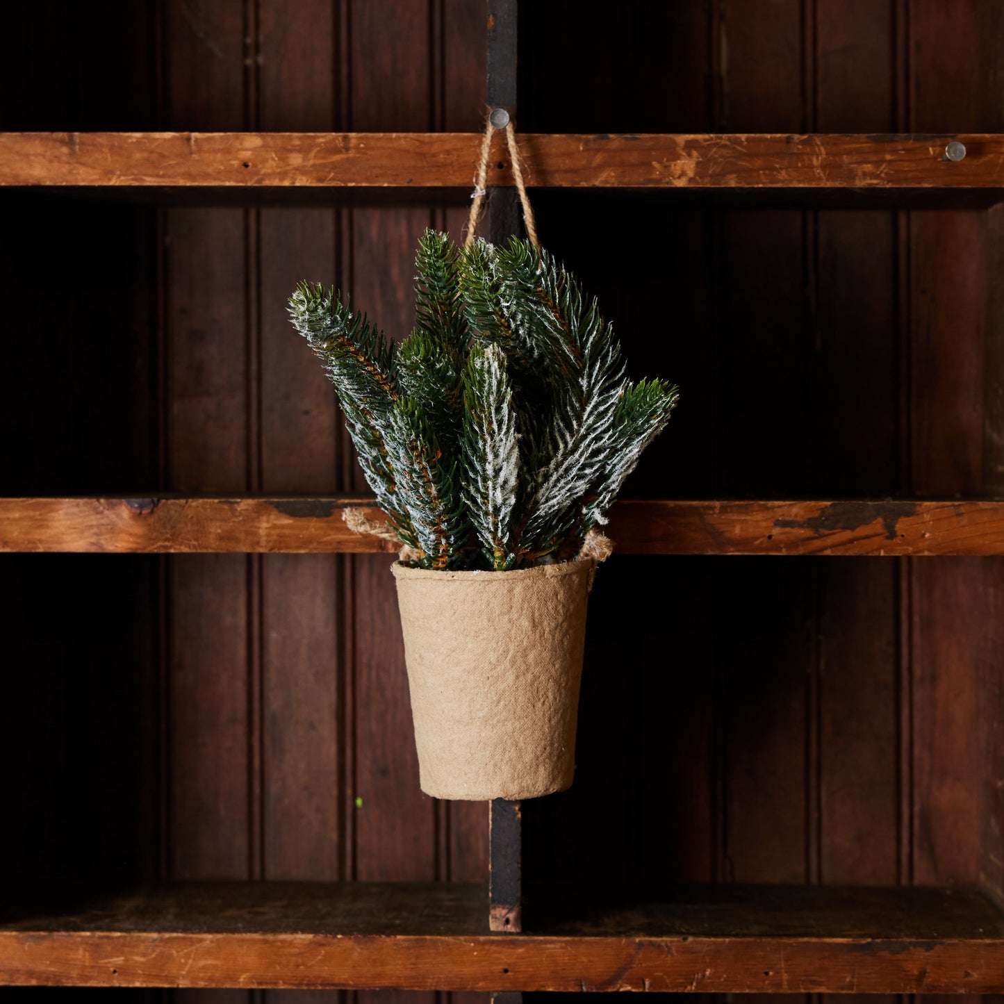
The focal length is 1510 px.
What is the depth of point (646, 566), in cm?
77.3
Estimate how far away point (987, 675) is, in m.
0.749
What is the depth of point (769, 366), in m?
0.768
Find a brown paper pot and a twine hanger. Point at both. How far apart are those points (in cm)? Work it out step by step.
Brown paper pot: pixel (494, 676), depth ≈ 59.3 cm
Twine hanger: pixel (482, 176), depth ≈ 63.7 cm
Difference in the image plane ≈ 20.6 cm
Depth difference = 63.7 - 59.3 = 4.4 cm
Total distance = sqrt(difference in the image plane^2 + depth difference^2) = sqrt(20.6^2 + 4.4^2) = 21.1 cm
